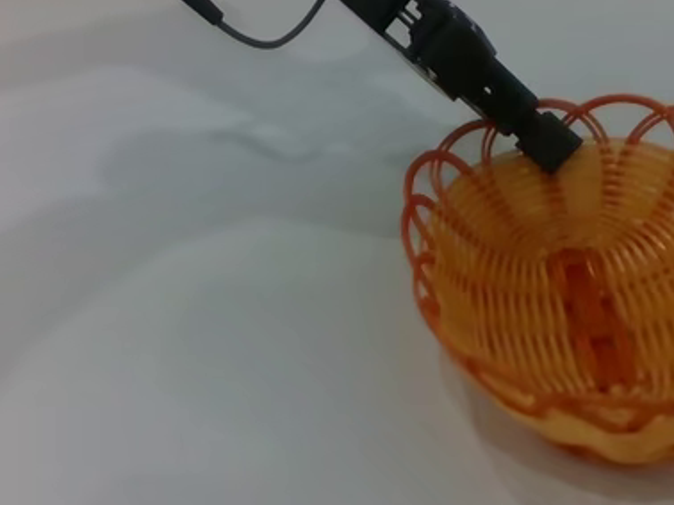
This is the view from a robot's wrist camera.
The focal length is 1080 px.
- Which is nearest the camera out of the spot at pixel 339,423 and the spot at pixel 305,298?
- The spot at pixel 339,423.
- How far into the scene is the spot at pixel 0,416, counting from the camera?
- 368 mm.
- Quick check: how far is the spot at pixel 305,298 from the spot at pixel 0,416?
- 117 mm.
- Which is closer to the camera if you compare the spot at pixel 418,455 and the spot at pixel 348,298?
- The spot at pixel 418,455.
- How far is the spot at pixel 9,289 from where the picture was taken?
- 428 mm.
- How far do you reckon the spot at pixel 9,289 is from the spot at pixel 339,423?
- 154 mm.
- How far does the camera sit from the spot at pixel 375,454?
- 342 mm.
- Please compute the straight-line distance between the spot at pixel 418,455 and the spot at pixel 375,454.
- 14 mm.
